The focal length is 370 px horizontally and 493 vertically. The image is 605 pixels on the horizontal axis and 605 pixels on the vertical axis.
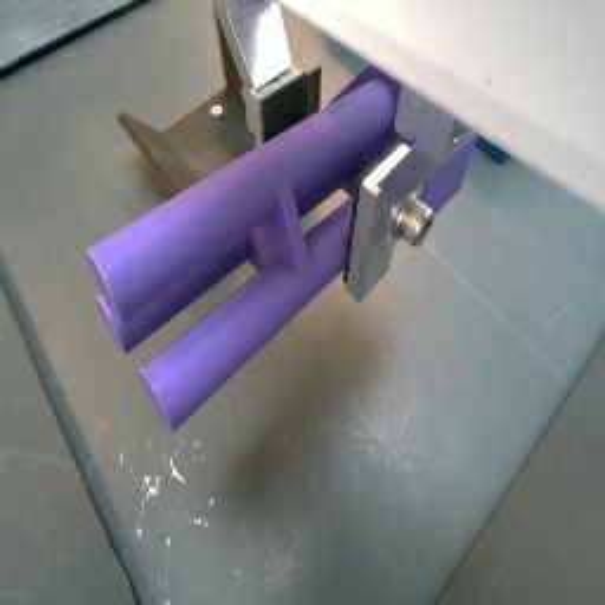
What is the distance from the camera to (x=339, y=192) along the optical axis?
29.6 cm

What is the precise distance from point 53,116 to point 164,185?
138mm

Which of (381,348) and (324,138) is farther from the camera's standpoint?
(381,348)

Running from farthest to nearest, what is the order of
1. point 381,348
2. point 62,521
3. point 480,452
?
1. point 381,348
2. point 480,452
3. point 62,521

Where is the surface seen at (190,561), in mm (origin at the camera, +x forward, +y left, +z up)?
(197, 56, -103)

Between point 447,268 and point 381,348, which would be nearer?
point 381,348

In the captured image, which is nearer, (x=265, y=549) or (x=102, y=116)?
(x=265, y=549)

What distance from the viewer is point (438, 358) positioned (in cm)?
24.1

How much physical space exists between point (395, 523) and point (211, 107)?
0.951 feet

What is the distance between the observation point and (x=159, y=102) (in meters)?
0.349

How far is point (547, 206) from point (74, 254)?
369mm

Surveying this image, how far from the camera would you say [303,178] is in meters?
0.124

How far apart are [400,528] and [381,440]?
0.037 metres

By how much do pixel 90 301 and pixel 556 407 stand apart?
0.313m

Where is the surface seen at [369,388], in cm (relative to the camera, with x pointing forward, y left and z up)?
(23.3, -4.7, -4.0)

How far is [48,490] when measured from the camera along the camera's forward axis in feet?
0.627

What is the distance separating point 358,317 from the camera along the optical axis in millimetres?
253

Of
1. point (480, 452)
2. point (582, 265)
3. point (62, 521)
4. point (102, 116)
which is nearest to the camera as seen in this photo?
point (62, 521)

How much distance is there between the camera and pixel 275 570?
0.194 meters

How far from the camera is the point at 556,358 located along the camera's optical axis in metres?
0.238

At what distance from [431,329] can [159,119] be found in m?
0.274

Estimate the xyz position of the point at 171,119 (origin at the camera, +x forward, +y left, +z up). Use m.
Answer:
(0.339, 0.114, 0.128)

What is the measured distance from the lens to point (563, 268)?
266 millimetres
